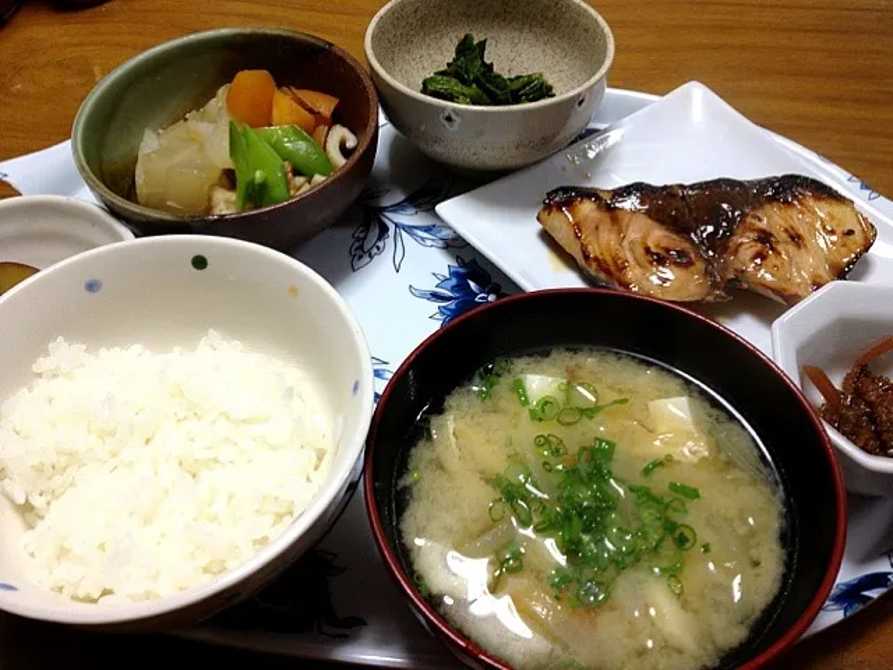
Could you tell me whether the orange carrot piece at pixel (251, 97) would fit into a gap 0.01 meters wide? (Y/N) N
Whats the length of the brown ceramic bowl at pixel (194, 87) 0.120 meters
Compute the depth of the grilled fish fillet at pixel (710, 236) in camera coordinates. 0.433 meters
